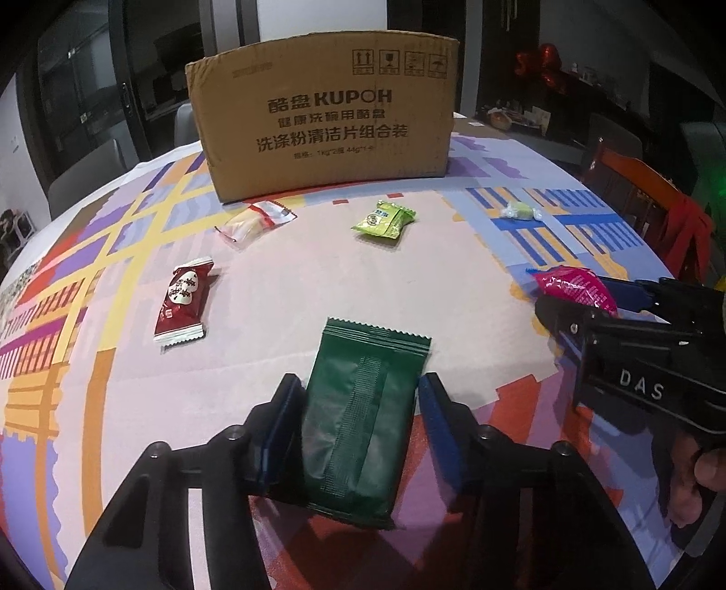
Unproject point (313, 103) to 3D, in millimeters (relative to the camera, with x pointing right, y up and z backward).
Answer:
(-38, 169, -182)

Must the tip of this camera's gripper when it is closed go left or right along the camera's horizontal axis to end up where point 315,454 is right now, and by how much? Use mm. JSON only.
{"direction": "left", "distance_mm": 18}

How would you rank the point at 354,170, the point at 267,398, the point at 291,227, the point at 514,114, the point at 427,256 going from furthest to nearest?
1. the point at 514,114
2. the point at 354,170
3. the point at 291,227
4. the point at 427,256
5. the point at 267,398

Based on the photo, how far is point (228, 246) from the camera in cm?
20.0

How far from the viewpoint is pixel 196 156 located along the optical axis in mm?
400

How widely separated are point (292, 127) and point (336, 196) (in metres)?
0.077

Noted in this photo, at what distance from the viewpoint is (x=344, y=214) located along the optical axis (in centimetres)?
21.8

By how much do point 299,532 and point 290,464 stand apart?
0.031 metres

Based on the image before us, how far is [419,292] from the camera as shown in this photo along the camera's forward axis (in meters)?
0.164

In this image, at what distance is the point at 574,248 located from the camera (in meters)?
0.192

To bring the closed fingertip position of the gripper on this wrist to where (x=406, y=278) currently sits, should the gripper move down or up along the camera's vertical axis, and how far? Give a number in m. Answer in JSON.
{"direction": "up", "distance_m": 0.053}

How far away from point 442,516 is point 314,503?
5.2 centimetres

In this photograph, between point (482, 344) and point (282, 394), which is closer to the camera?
point (282, 394)

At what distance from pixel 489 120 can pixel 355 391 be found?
8.249 feet

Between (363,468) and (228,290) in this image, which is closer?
(363,468)

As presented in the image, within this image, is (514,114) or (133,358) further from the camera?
(514,114)

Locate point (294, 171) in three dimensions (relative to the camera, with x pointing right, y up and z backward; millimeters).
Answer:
(-61, 127, -231)

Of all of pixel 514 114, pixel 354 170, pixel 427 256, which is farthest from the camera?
pixel 514 114

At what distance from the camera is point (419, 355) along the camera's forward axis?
0.128 m

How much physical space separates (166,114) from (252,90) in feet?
11.331

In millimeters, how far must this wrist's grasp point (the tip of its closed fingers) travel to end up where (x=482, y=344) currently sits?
68

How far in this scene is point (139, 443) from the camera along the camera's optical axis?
103mm

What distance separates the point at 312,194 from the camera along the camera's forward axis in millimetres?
244

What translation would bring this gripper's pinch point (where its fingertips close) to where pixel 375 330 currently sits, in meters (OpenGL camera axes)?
(0.008, 0.024, -0.005)

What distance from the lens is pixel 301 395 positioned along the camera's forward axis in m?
0.116

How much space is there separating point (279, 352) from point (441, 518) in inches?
4.40

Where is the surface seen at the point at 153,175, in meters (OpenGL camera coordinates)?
(-0.392, 0.252, -0.377)
